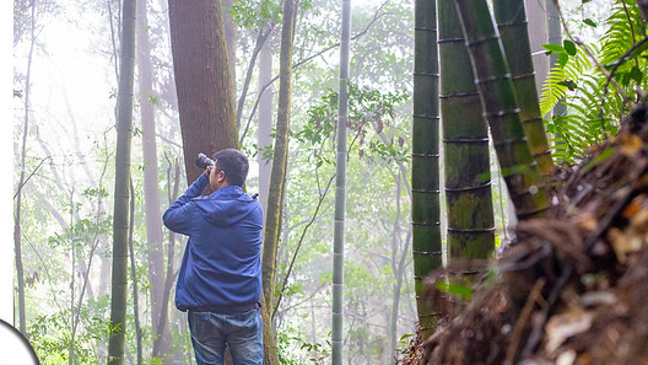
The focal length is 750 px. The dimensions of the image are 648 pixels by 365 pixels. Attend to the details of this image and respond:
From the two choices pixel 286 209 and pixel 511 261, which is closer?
pixel 511 261

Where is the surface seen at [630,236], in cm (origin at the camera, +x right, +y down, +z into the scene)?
(45, 8, 107)

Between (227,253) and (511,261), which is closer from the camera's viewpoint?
(511,261)

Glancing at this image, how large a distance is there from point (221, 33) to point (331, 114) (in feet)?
9.74

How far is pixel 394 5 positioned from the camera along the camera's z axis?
1883 cm

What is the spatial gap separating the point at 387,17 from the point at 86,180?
38.4 feet

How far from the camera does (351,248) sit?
2502 centimetres

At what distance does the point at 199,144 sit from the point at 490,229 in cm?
355

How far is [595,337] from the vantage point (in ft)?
3.15

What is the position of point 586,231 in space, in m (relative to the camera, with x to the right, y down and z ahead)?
(0.41, 0.08, 1.14)

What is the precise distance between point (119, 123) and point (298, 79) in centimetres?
1448

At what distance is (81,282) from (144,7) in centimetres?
1204

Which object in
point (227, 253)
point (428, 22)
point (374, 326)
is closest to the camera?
point (428, 22)

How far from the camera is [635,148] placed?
1217 mm

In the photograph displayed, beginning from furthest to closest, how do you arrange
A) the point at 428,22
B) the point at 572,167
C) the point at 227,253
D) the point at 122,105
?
1. the point at 122,105
2. the point at 227,253
3. the point at 428,22
4. the point at 572,167

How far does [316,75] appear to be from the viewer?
20278 mm

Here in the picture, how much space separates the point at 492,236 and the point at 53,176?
22703 mm

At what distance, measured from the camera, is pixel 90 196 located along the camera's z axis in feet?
38.5

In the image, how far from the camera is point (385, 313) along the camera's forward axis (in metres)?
24.3

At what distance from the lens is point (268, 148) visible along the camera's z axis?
786 cm

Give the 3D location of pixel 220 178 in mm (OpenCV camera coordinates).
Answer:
(-623, -21, 4530)

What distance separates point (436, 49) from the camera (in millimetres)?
2990

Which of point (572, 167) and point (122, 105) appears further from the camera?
point (122, 105)
